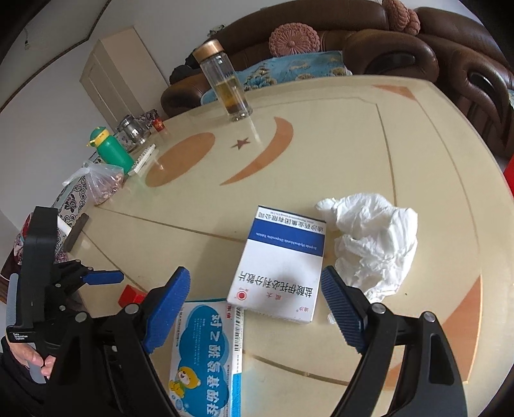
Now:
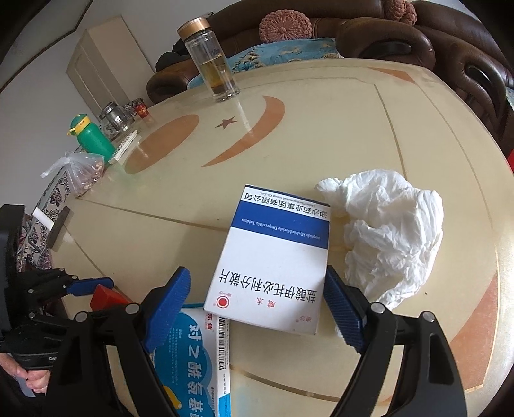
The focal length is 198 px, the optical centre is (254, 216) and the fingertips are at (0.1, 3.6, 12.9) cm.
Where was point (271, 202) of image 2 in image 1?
[279, 220]
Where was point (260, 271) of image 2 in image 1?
[270, 272]
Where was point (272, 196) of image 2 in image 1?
[280, 214]
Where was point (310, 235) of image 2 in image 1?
[308, 246]
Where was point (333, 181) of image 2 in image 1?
[330, 201]
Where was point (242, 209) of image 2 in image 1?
[256, 225]
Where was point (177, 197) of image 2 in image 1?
[198, 211]
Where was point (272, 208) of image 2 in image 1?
[280, 225]
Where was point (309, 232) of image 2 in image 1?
[308, 243]
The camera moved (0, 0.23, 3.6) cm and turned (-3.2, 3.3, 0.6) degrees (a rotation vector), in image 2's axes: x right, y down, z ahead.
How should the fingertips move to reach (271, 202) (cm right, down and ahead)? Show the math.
Match in image 1: (279, 220)
Lens distortion: small
With the camera's turn undone = (279, 220) rotated by (3.2, -3.3, -0.6) degrees = (267, 209)
Parallax in y = 209 − 202 = 7 px, too small to triangulate
Depth by eye ≈ 12.5 cm
Right of the camera = (x − centre x) × depth ÷ focal length = (271 − 254) × 12.5 ÷ 198 = 1.1 cm
Down from the camera = (y − centre y) × depth ÷ focal length = (202 − 216) × 12.5 ÷ 198 = -0.9 cm
Offset = (right, down, depth) − fingertips = (1.1, -0.9, 12.5) − (0.1, 3.6, 12.9) = (1.0, -4.5, -0.4) cm
Between the fingers? no
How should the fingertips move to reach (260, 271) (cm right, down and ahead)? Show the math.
Match in image 1: (270, 272)
Lens distortion: too large to triangulate
Depth by eye ≈ 10.4 cm
Right of the camera = (x − centre x) × depth ÷ focal length = (260 − 254) × 10.4 ÷ 198 = 0.3 cm
Down from the camera = (y − centre y) × depth ÷ focal length = (271 − 216) × 10.4 ÷ 198 = 2.9 cm
Offset = (right, down, depth) − fingertips = (0.3, 2.9, 10.4) − (0.1, 3.6, 12.9) = (0.2, -0.7, -2.5) cm
Between the fingers? maybe
